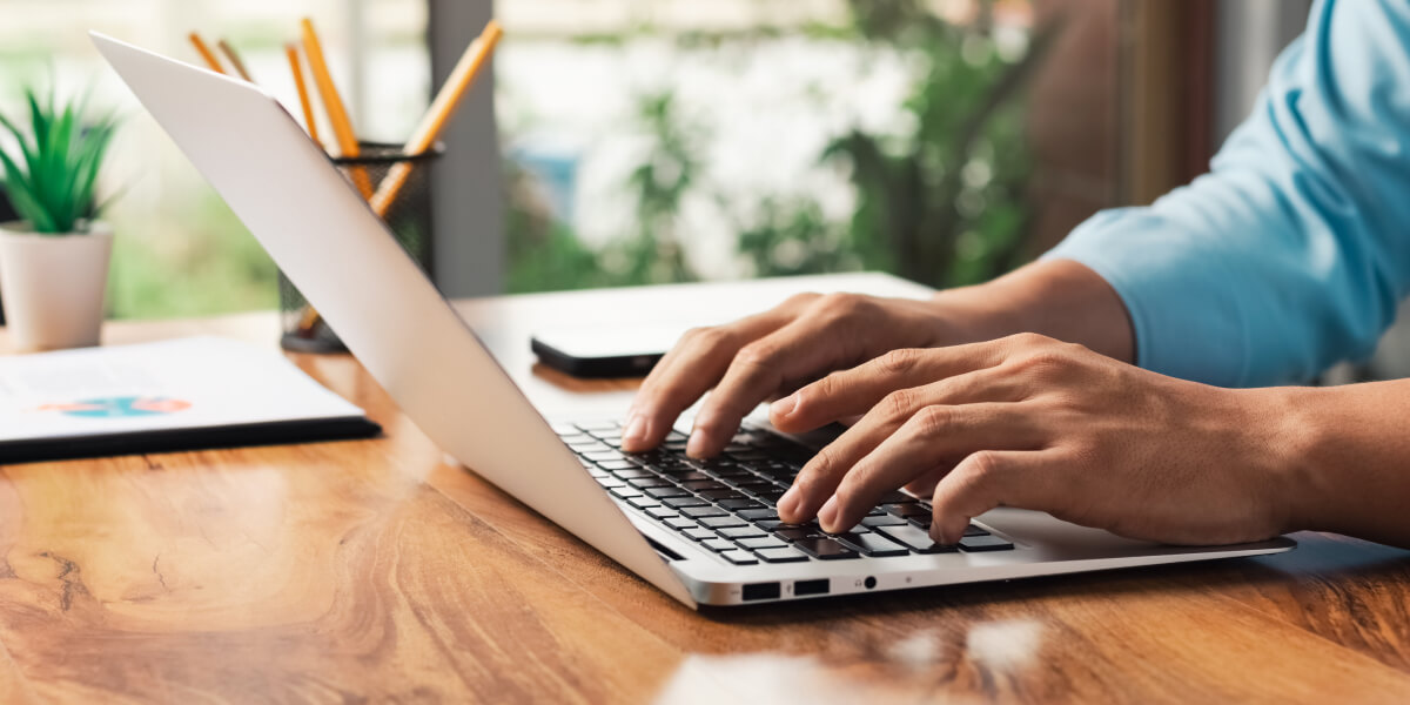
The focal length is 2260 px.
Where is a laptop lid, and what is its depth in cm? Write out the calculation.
Pixel: (378, 295)
Edges: (94, 33), (686, 604)
Size in the image = sqrt((686 - 94)^2 + (604 - 33)^2) = 822 px
Real size ≈ 25.4 cm
Depth = focal length * real size / size in the image = 2260 * 25.4 / 822 = 69.8 cm
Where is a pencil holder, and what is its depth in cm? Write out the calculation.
Pixel: (396, 220)
Edges: (291, 350), (436, 143)
Size in the image = sqrt((436 - 291)^2 + (350 - 143)^2) = 253 px
Real size ≈ 11.4 cm
Depth = focal length * real size / size in the image = 2260 * 11.4 / 253 = 101.8 cm
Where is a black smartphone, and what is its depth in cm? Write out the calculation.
Pixel: (604, 350)
Edges: (534, 351), (675, 343)
Size in the image = sqrt((675 - 534)^2 + (351 - 343)^2) = 141 px
Real size ≈ 6.1 cm
Depth = focal length * real size / size in the image = 2260 * 6.1 / 141 = 97.8 cm
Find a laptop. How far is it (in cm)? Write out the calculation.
Pixel: (576, 457)
Edges: (93, 34), (1277, 550)
Size in the image = sqrt((1277 - 93)^2 + (550 - 34)^2) = 1292 px
Real size ≈ 39.0 cm
Depth = focal length * real size / size in the image = 2260 * 39.0 / 1292 = 68.2 cm
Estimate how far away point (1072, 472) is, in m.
0.658
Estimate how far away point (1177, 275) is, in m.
0.911
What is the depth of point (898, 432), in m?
0.670
